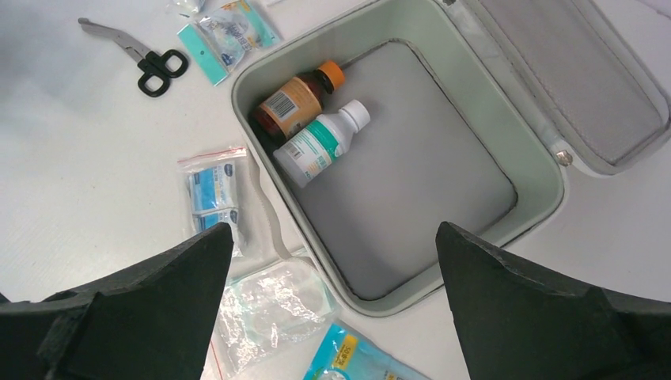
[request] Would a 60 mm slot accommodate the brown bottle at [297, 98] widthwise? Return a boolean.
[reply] True
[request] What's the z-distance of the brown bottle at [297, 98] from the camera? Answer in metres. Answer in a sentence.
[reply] The camera sees the brown bottle at [297, 98] at a depth of 0.330 m.
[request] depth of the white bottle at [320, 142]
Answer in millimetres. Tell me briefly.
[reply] The depth of the white bottle at [320, 142] is 321 mm.
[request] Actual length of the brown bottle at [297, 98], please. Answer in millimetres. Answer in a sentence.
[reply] Tip to tip, the brown bottle at [297, 98] measures about 102 mm.
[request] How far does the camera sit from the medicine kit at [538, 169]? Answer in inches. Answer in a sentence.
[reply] The distance between the lens and the medicine kit at [538, 169] is 12.1 in.
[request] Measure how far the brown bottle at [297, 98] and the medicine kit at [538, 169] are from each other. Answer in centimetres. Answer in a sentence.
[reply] In the real scene, the brown bottle at [297, 98] and the medicine kit at [538, 169] are separated by 23.4 cm, point to point.
